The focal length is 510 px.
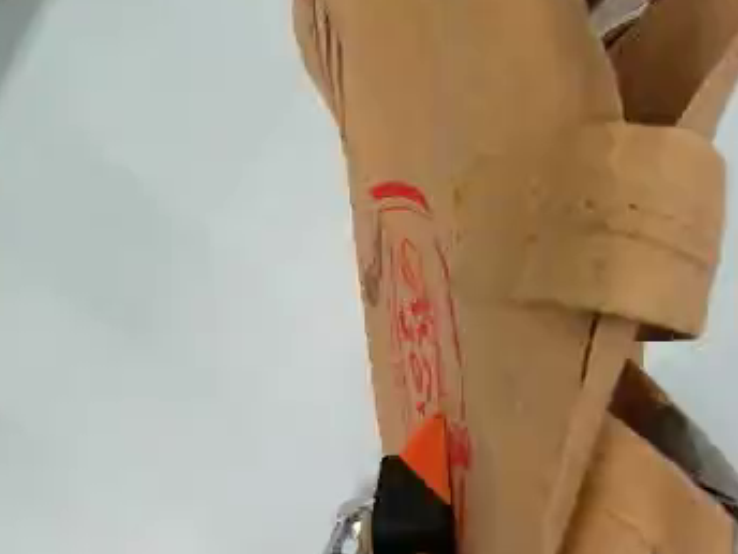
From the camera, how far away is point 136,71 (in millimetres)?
938

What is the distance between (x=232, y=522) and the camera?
980mm

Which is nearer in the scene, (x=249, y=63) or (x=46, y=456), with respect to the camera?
(x=249, y=63)

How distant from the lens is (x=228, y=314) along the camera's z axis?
948mm

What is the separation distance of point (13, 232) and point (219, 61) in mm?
462

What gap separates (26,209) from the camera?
38.90 inches

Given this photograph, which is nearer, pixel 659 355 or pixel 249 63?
pixel 659 355

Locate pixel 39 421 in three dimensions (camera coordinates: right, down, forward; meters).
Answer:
(-0.601, 0.273, 1.022)

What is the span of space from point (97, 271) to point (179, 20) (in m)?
0.430

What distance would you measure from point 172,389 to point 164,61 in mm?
544

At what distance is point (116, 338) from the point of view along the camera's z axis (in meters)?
0.983

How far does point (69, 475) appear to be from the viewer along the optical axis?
1.023 meters

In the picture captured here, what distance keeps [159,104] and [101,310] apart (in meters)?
0.362

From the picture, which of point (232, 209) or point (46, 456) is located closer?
point (232, 209)

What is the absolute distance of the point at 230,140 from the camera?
923 millimetres

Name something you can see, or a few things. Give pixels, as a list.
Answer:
- bag (466, 224)

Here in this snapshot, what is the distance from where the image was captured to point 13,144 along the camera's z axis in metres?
0.981

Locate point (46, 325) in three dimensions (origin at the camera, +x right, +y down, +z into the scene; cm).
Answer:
(-56.1, 9.3, 100.2)
